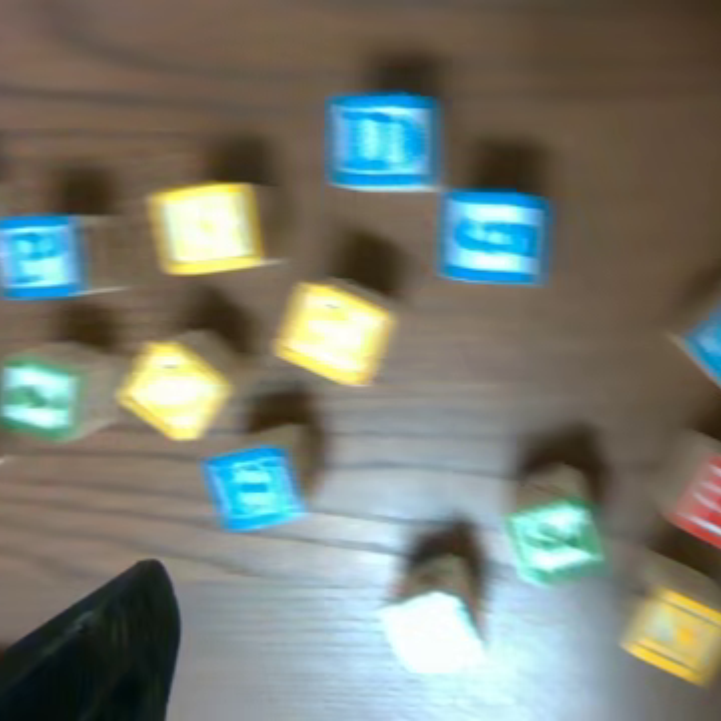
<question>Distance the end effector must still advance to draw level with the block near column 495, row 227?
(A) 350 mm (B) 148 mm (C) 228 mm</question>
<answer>B</answer>
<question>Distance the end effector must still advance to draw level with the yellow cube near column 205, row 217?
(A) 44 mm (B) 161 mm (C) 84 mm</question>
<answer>B</answer>
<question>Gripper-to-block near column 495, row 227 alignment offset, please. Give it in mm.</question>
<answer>right 16 mm / up 19 mm</answer>
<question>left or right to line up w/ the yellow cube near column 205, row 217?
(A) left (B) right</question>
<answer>A</answer>
